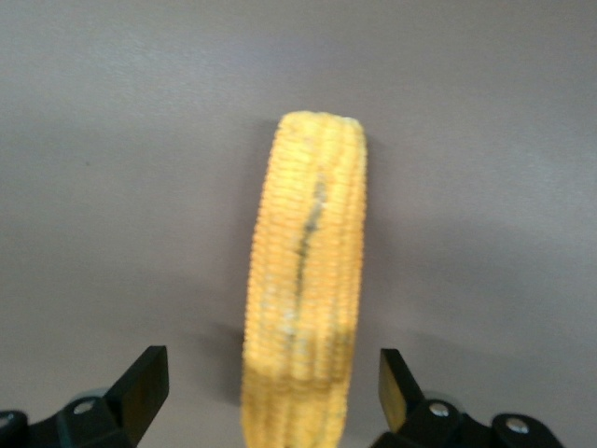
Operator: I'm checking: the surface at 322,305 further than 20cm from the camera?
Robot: no
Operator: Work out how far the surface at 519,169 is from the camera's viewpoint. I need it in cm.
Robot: 17.2cm
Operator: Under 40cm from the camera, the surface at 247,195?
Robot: yes
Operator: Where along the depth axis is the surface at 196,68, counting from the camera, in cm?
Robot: 17.2cm
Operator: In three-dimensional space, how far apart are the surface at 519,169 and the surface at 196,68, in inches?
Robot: 6.4in
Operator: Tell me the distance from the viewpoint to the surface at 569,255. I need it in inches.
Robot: 7.0in
